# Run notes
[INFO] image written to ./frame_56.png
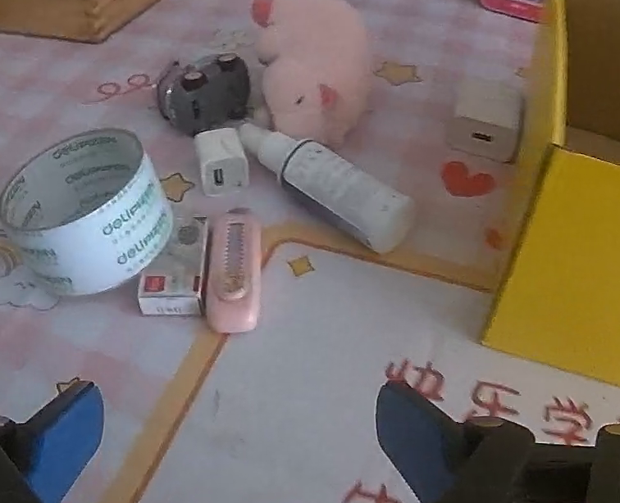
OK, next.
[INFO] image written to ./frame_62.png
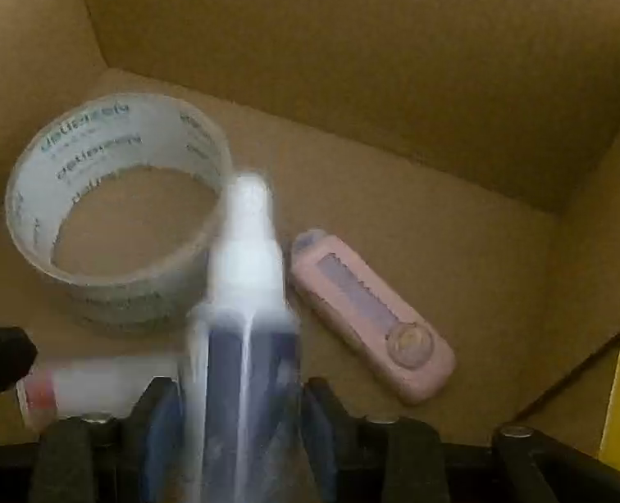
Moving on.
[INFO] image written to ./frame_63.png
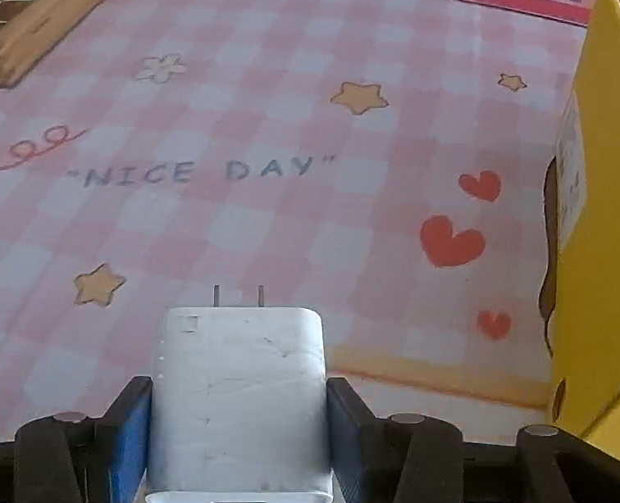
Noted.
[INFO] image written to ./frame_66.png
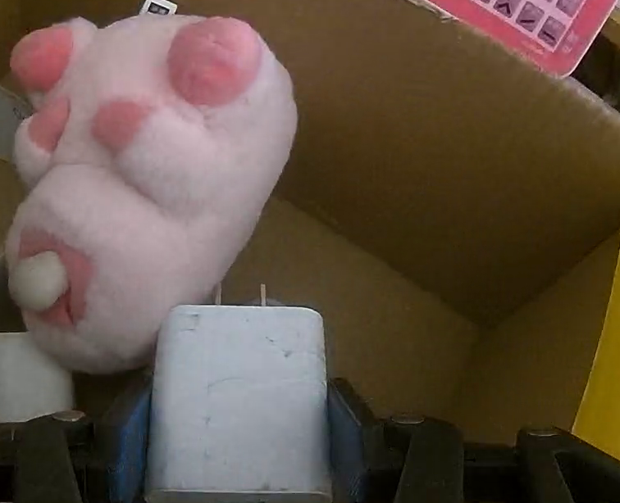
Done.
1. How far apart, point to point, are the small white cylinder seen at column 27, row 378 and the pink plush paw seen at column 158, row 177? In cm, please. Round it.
8 centimetres
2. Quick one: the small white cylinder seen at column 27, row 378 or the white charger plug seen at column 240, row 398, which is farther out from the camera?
the small white cylinder
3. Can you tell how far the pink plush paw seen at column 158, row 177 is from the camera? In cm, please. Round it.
14 centimetres
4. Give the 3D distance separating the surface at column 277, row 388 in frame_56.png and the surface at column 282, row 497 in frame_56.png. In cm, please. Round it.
5 centimetres
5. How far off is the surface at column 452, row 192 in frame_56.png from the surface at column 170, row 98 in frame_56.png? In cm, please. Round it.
18 centimetres
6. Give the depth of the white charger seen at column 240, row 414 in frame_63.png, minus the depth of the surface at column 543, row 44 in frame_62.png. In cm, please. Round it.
-6 centimetres
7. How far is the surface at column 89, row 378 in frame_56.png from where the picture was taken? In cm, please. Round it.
27 centimetres
